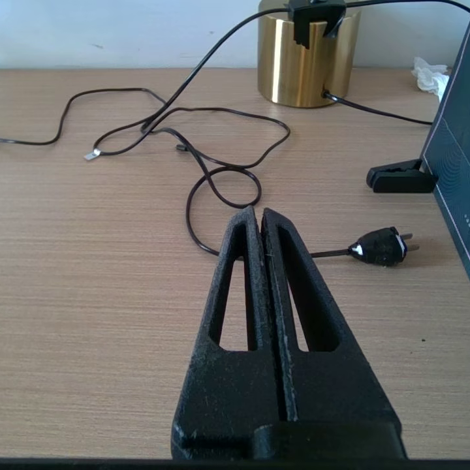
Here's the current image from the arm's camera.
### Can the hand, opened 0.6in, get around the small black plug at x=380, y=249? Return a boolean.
false

